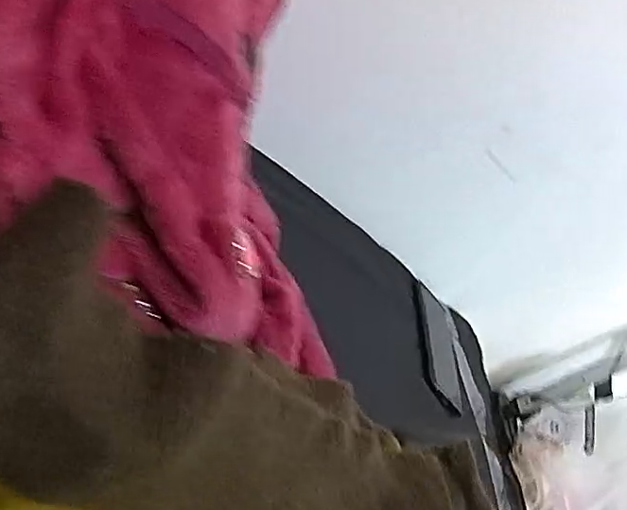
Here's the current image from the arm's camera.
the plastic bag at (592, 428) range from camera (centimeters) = 103.9
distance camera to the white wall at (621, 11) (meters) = 0.414
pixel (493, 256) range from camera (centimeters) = 72.6
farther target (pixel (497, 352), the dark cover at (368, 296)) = pixel (497, 352)
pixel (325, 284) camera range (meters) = 0.504
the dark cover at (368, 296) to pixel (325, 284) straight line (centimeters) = 8.2
